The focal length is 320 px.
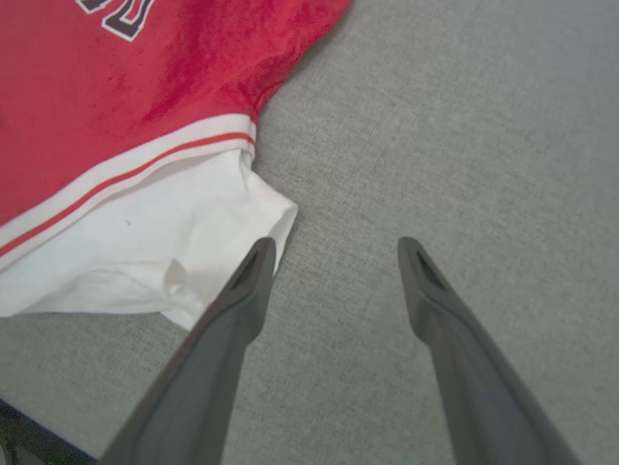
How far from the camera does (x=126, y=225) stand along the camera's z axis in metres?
0.162

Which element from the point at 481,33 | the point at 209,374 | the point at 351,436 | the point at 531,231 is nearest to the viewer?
the point at 209,374

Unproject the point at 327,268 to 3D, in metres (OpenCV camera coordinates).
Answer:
(0.010, 0.019, 0.165)

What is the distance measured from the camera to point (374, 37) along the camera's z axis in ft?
0.631

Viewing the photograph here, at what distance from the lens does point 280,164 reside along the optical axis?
17.2 cm

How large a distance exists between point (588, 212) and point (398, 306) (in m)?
0.137

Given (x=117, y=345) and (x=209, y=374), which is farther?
(x=117, y=345)

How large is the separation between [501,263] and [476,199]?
0.039 m

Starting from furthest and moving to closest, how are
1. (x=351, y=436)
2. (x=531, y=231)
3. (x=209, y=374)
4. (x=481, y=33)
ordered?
1. (x=481, y=33)
2. (x=531, y=231)
3. (x=351, y=436)
4. (x=209, y=374)

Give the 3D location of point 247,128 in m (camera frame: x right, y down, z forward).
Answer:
(-0.032, -0.053, 0.163)

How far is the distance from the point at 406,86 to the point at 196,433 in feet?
0.647

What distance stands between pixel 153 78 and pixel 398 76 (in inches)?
5.49

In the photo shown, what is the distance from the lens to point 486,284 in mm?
166

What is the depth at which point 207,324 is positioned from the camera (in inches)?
2.95

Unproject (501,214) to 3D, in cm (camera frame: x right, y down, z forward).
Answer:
(11.2, -1.0, 17.5)

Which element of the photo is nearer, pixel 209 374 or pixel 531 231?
pixel 209 374

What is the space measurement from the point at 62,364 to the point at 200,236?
0.092m

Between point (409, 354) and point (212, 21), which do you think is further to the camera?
point (212, 21)

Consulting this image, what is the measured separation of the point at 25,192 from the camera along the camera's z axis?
16.5 cm

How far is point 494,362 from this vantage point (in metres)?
0.062

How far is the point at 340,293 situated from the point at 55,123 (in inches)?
6.91

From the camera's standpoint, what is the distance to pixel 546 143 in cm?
18.7

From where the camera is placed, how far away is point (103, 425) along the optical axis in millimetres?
153
